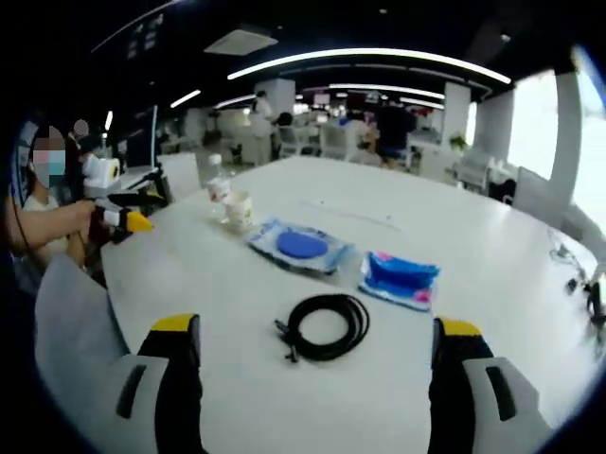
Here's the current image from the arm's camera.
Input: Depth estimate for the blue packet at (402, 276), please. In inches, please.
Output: About 12.0 inches.
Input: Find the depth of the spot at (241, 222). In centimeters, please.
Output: 44.1 centimeters.
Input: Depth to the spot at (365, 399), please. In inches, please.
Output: 6.4 inches or so.
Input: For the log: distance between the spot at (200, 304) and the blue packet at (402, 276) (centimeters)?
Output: My estimate is 33.8 centimeters.
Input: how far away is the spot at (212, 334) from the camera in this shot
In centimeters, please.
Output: That's 23.2 centimeters.
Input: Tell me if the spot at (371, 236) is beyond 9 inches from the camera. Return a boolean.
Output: true
